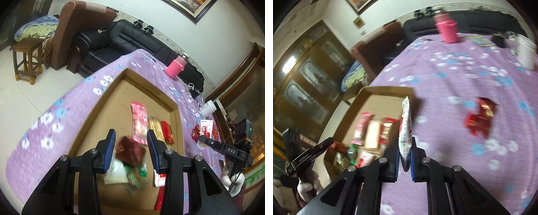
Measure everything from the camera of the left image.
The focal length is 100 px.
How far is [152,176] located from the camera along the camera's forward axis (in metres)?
0.157

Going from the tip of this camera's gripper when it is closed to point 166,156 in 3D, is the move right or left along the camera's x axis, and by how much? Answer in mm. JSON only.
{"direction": "right", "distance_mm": 28}

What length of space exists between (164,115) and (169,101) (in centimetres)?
4.6

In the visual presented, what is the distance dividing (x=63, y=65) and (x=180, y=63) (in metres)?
1.459

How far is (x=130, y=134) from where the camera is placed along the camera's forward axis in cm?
18.8

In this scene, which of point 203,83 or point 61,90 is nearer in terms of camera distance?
point 61,90

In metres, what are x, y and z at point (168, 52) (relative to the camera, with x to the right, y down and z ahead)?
(0.547, -0.823, 1.290)

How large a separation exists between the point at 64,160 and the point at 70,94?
5.55 inches

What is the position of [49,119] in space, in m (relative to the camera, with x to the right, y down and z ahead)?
(-0.127, 0.018, 0.120)

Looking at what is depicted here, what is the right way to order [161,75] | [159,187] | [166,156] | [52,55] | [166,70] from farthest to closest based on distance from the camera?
[52,55]
[166,70]
[161,75]
[159,187]
[166,156]

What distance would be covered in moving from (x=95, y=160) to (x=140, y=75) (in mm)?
244

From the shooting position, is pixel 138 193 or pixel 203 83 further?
pixel 203 83

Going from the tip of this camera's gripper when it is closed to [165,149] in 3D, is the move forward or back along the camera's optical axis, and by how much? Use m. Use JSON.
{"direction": "back", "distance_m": 0.054}

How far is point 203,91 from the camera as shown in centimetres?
169.7

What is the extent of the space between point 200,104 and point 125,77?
64.2 centimetres

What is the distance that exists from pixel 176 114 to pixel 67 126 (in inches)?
11.32

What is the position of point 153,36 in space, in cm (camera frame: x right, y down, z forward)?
(34.3, -112.1, 127.9)

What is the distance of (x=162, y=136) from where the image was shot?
220 mm

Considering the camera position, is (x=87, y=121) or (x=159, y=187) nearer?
(x=87, y=121)

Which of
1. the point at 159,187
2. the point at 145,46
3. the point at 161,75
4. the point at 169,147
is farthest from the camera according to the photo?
the point at 145,46

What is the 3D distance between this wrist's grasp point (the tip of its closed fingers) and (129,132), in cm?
6.0

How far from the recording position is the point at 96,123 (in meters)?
0.163

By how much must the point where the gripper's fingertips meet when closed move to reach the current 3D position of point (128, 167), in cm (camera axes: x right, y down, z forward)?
(-0.4, 5.3, 0.3)

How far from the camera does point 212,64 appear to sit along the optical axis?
130.7 centimetres

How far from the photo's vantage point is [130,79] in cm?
27.9

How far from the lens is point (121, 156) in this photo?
128 mm

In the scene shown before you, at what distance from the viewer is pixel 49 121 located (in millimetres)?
119
